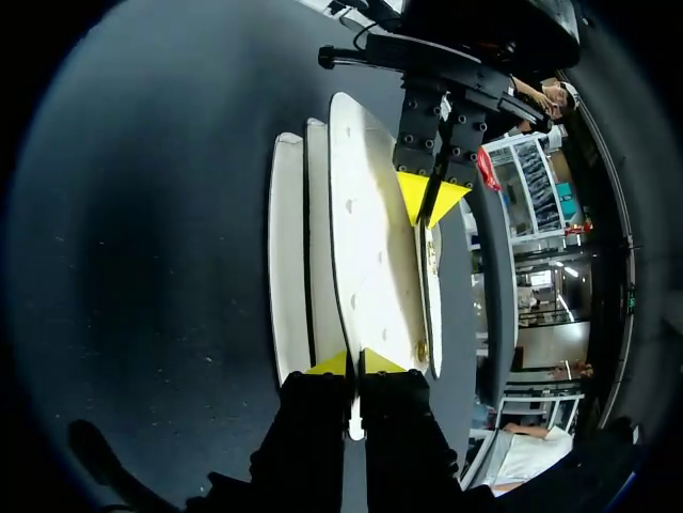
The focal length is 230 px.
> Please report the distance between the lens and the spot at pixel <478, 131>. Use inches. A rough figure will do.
4 inches
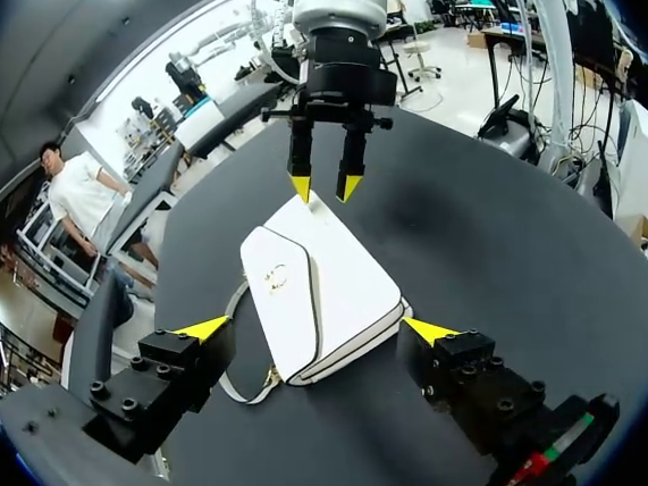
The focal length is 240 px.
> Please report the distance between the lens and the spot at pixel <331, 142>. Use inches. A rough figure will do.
19 inches
